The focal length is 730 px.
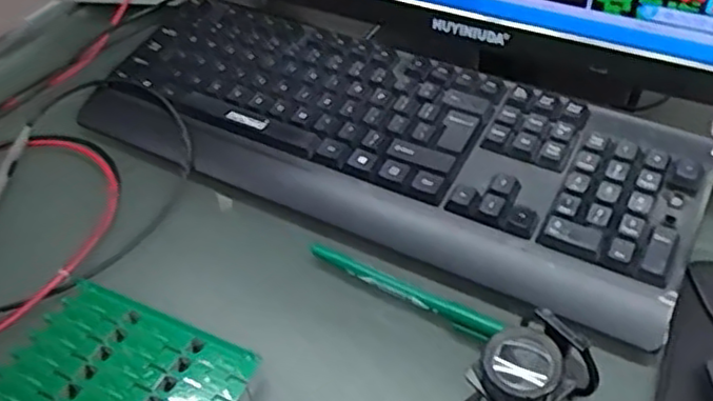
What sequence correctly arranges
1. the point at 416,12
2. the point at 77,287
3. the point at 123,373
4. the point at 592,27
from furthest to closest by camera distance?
the point at 416,12 > the point at 592,27 > the point at 77,287 > the point at 123,373

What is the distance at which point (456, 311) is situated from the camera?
43.5cm

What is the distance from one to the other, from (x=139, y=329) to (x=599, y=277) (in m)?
0.265

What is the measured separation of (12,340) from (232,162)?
18.2 cm

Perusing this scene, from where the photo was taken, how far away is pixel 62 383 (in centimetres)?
39.1

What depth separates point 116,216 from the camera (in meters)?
0.498

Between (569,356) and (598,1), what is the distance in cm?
23.0

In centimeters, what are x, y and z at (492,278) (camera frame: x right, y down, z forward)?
(8.2, 4.7, 44.3)

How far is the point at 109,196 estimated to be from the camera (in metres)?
0.490

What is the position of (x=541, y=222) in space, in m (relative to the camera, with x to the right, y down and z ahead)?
(0.114, 0.013, 0.447)

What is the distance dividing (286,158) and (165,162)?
0.098 metres

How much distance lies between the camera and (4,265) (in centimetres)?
46.5

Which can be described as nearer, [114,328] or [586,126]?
[114,328]

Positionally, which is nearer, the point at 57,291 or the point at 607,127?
the point at 57,291

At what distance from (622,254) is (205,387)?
0.808 feet

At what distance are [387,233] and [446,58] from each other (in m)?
0.159

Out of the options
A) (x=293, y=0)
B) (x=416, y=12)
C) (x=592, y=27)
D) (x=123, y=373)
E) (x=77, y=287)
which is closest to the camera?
(x=123, y=373)

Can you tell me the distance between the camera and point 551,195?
461mm

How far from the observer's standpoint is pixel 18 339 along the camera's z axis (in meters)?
0.415

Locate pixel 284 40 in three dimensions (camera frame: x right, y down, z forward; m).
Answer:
(-0.058, -0.131, 0.591)

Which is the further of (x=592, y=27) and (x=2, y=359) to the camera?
(x=592, y=27)

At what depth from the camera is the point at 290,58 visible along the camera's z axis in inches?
22.73

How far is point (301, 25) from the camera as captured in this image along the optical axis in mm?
597
